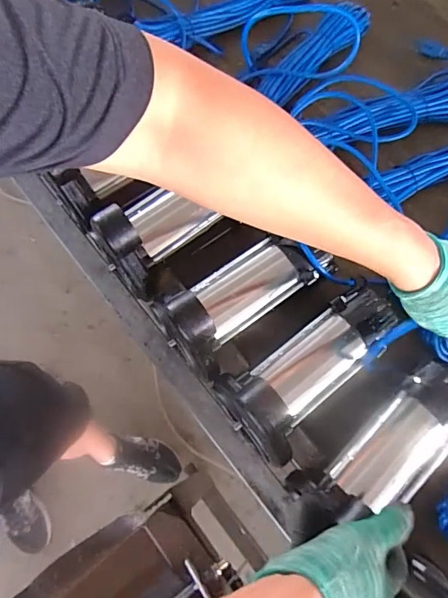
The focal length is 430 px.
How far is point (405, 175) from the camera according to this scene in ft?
2.059

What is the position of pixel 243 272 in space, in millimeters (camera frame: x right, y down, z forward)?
(27, -34, 551)

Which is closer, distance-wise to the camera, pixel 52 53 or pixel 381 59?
pixel 52 53

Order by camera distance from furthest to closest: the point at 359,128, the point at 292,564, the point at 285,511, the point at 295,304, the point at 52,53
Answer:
the point at 359,128 → the point at 295,304 → the point at 285,511 → the point at 292,564 → the point at 52,53

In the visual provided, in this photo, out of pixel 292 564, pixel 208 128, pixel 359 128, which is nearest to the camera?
pixel 208 128

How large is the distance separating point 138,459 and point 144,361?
0.306m

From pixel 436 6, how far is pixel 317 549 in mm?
942

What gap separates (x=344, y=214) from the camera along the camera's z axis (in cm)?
32.0

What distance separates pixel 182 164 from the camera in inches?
11.38

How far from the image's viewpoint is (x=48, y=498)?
4.605 ft

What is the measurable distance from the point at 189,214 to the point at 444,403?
1.296 feet

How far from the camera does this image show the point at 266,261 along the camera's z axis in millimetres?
553

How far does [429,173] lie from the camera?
2.060 ft

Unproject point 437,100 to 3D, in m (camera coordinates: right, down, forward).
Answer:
(0.349, -0.322, 0.669)

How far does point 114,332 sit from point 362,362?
1085 mm

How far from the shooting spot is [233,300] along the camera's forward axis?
550 millimetres

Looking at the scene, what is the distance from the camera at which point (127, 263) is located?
1.693 feet

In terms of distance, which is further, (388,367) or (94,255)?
(94,255)

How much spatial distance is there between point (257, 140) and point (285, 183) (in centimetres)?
3.6

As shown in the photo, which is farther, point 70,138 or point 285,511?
point 285,511

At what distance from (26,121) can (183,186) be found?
11.3 centimetres

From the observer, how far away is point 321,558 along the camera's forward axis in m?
0.327

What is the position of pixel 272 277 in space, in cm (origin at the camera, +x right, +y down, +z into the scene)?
(6.6, -2.9, 55.7)
